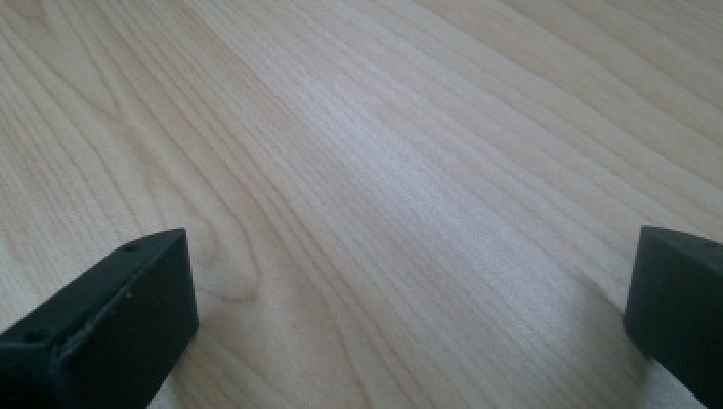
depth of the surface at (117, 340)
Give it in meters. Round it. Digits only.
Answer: 0.07
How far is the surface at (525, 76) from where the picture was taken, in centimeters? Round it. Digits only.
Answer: 17
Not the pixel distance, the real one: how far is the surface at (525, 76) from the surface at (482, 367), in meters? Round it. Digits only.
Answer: 0.11
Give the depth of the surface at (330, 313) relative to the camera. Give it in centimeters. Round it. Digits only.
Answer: 12
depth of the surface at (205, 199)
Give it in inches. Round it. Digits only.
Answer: 6
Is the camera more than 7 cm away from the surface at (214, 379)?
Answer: yep
